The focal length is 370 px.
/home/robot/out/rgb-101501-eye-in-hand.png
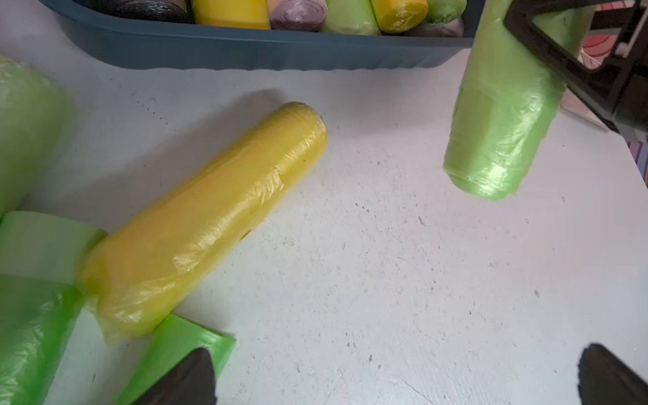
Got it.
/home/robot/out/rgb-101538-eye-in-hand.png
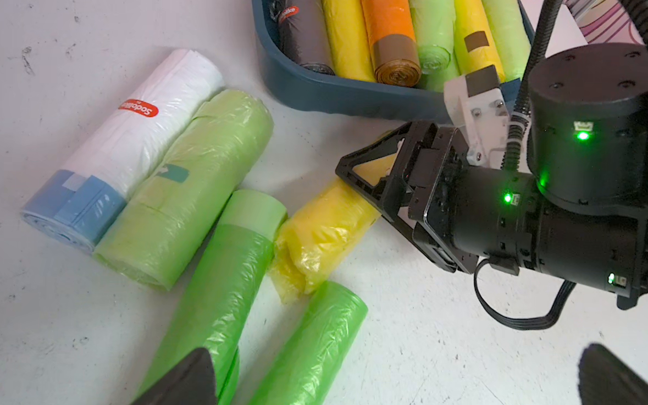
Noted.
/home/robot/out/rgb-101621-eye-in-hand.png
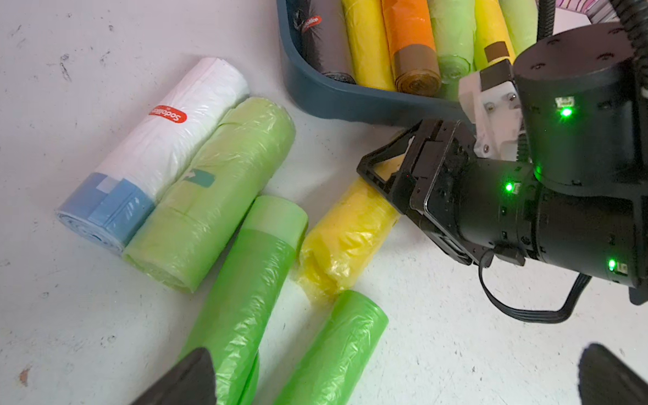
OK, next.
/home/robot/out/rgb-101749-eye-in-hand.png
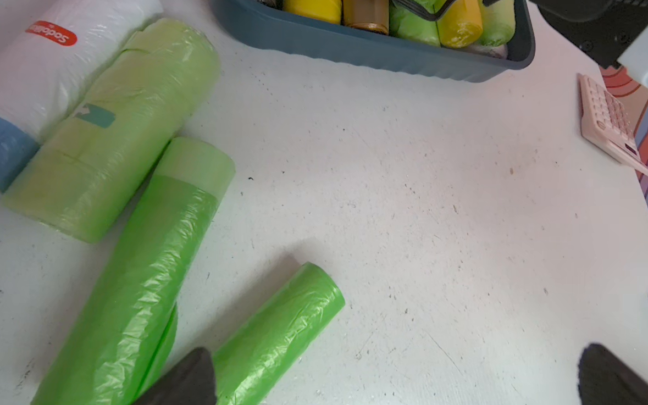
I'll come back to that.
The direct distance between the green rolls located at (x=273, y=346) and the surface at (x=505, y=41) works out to 14 inches.
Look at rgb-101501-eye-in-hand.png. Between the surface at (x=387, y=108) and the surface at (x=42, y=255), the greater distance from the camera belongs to the surface at (x=387, y=108).
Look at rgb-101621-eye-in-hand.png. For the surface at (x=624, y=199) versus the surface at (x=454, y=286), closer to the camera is the surface at (x=624, y=199).
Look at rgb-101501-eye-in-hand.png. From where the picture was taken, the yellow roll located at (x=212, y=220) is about 9 inches away.
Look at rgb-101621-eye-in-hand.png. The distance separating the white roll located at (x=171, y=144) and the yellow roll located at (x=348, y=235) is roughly 5 inches.
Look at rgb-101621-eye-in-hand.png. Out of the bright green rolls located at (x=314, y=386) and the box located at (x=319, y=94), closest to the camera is the bright green rolls.
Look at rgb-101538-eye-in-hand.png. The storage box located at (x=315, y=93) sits 12 inches from the camera.
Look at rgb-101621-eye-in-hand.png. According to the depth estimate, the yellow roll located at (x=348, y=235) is 11 inches from the camera.
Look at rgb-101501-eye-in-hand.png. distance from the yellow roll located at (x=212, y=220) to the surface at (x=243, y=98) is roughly 4 inches
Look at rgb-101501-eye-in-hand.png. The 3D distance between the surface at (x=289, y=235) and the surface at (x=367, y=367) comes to 4 inches.
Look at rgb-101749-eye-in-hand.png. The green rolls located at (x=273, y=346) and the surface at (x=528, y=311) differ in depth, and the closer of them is the green rolls located at (x=273, y=346).
